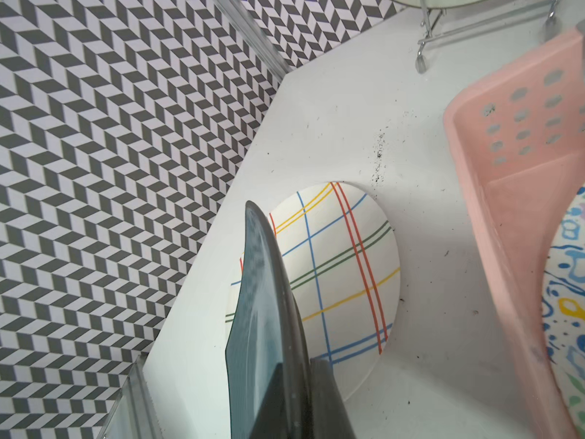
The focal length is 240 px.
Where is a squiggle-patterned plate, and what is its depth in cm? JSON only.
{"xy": [564, 302], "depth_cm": 14.0}
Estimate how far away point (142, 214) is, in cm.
50.4
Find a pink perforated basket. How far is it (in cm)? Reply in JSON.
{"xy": [532, 127], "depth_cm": 15.6}
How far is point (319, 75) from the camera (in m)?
0.486
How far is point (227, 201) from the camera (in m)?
0.538
